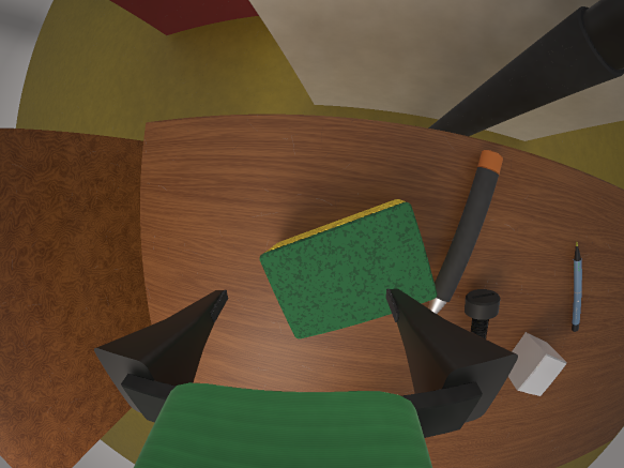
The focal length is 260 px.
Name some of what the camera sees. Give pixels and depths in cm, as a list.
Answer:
- block (535, 365): 15.1 cm
- sponge (349, 269): 16.4 cm
- bolt (482, 310): 16.4 cm
- marker (468, 228): 16.7 cm
- pen (577, 289): 16.0 cm

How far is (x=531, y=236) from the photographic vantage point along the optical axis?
17.2 cm

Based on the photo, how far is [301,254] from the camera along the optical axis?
16.7 cm

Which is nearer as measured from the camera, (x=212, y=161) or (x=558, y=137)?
(x=212, y=161)

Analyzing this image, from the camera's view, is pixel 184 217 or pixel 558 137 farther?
pixel 558 137

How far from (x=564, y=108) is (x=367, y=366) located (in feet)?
2.95

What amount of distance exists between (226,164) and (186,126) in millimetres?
59

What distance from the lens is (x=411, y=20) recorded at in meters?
0.36

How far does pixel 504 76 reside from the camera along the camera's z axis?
285 millimetres

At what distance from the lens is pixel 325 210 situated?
201mm

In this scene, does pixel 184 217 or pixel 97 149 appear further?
pixel 97 149

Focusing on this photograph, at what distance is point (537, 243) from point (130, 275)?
25.04 inches

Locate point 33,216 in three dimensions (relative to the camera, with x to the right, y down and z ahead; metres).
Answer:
(-0.392, -0.022, 0.217)

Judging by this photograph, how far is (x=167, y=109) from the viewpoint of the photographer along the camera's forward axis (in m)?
1.20

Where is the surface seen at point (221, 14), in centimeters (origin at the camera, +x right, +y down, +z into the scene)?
(-49.2, -114.7, 97.2)

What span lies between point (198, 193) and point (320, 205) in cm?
11.1

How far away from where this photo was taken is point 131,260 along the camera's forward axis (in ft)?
1.45

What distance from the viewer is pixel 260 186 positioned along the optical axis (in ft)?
0.68
